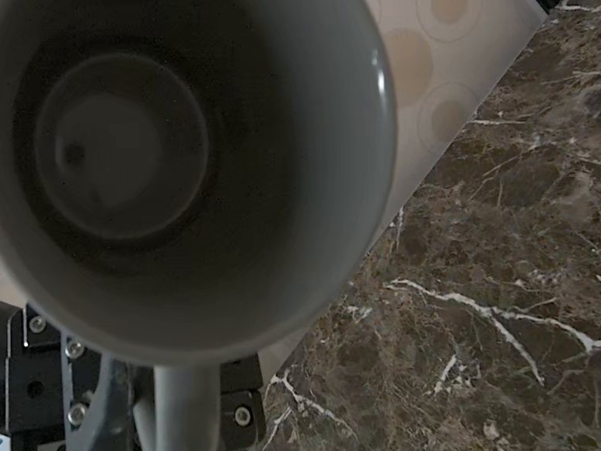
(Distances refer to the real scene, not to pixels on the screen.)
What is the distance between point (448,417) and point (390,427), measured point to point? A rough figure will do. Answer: 6 centimetres
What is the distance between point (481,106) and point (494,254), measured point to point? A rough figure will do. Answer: 24 centimetres
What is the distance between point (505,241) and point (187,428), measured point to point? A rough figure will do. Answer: 53 centimetres
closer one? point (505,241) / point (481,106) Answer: point (505,241)
